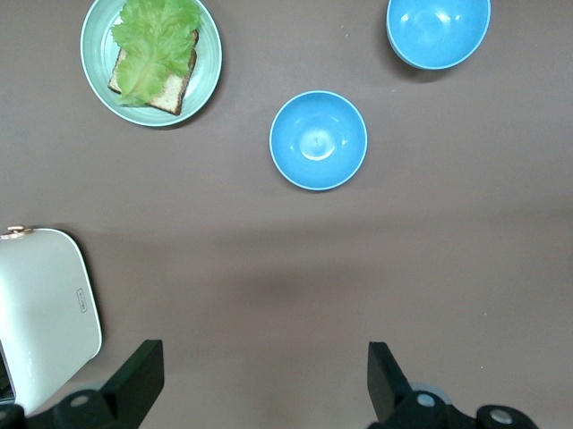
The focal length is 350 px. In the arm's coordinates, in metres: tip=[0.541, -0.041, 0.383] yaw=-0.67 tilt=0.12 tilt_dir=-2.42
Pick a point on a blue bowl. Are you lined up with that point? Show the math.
Blue bowl: at (319, 138)
Spot straight below the gripper: (287, 208)
Gap right in the picture: about 0.048 m
Gap up in the picture: about 0.106 m
Picture right, in the arm's axes = (cos(yaw), sin(yaw)) = (cos(-0.67), sin(-0.67)) = (0.784, -0.621)
Picture up, in the arm's axes = (-sin(yaw), cos(yaw)) = (0.621, 0.784)
Move = gap right * picture right + gap up * picture up = 0.048 * (0.784, -0.621) + 0.106 * (0.621, 0.784) = (0.103, 0.053) m
New position = tip + move = (0.541, -0.041) + (0.103, 0.053) = (0.644, 0.012) m
Distance to move = sqrt(0.103^2 + 0.053^2) = 0.116 m
Lined up (within 0.02 m)? 0.116 >= 0.02, so no
